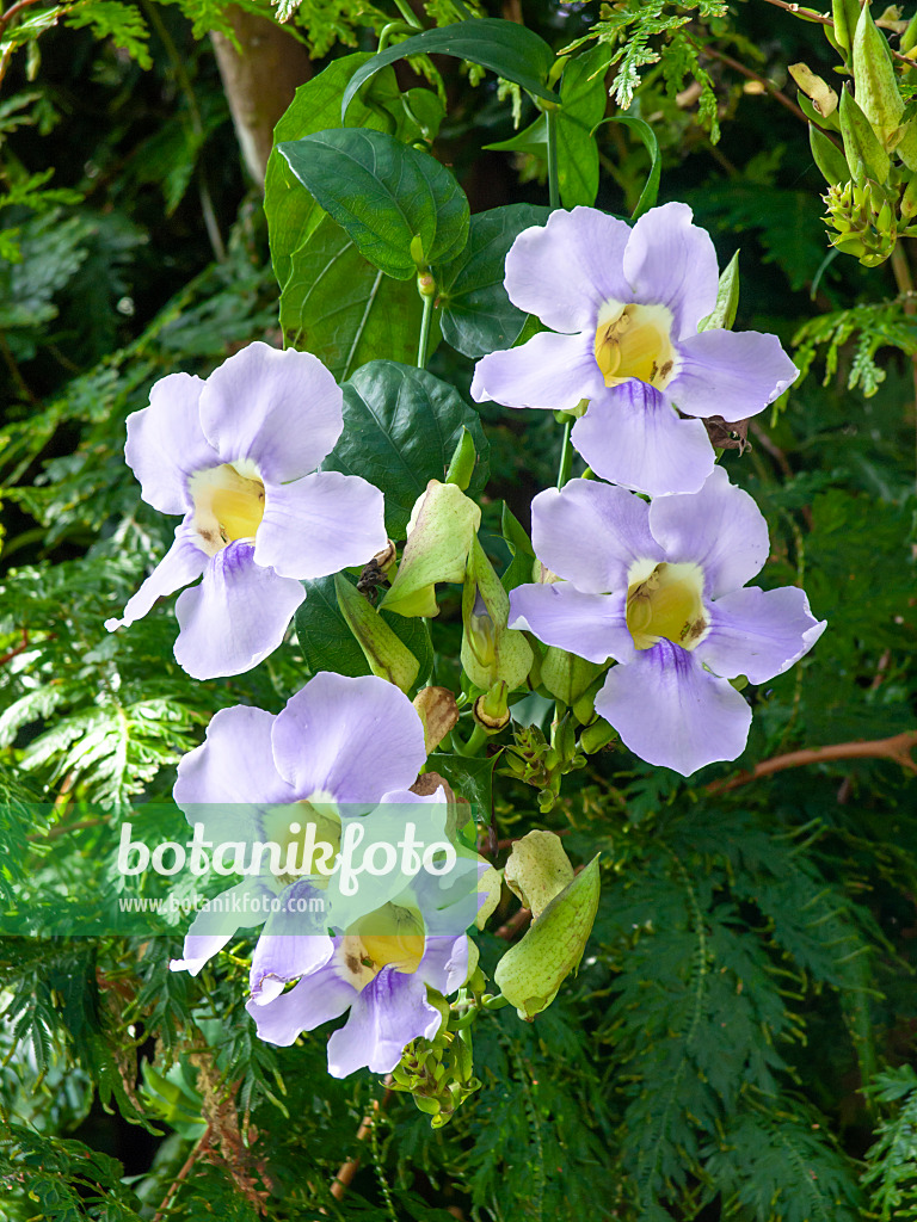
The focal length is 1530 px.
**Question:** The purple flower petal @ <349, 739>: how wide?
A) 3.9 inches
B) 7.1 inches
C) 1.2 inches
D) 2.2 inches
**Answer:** C) 1.2 inches

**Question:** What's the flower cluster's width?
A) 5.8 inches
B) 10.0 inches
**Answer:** A) 5.8 inches

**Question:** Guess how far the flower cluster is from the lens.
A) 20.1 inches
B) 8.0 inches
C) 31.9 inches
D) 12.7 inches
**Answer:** D) 12.7 inches

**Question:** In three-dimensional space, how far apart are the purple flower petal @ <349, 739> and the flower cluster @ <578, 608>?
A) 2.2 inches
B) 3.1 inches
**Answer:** A) 2.2 inches

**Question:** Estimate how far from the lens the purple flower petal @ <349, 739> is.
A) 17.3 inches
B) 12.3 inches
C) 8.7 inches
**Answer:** B) 12.3 inches

